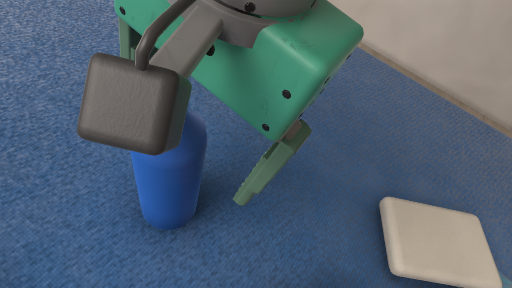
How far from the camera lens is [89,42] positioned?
42.2 centimetres

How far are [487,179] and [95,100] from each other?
541 millimetres

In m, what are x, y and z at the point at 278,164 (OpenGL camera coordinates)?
(0.013, -0.012, -0.175)

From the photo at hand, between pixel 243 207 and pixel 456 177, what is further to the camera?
pixel 456 177

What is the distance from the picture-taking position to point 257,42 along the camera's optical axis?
11.6cm

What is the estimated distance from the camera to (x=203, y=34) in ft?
0.338

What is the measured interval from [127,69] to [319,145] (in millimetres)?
355

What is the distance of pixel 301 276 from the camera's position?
1.001ft

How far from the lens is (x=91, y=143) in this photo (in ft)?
1.100

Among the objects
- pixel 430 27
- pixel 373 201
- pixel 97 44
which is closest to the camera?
pixel 373 201

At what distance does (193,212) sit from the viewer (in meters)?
0.307

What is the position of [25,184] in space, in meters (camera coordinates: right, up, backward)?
(-0.226, -0.040, -0.294)

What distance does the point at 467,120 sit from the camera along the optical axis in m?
0.522

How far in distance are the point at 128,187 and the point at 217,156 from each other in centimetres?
10.4

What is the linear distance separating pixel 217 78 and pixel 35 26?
1.372 ft

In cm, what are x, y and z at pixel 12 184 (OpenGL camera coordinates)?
(-23.7, -3.9, -29.2)

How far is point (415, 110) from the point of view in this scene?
505 mm

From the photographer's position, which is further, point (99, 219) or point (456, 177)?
point (456, 177)

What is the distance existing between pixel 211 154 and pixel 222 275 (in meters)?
0.138

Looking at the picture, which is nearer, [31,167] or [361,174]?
[31,167]

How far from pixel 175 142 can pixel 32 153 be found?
30.4 cm

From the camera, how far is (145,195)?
247 mm

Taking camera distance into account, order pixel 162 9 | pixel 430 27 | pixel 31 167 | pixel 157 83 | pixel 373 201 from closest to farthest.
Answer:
pixel 157 83 < pixel 162 9 < pixel 31 167 < pixel 373 201 < pixel 430 27
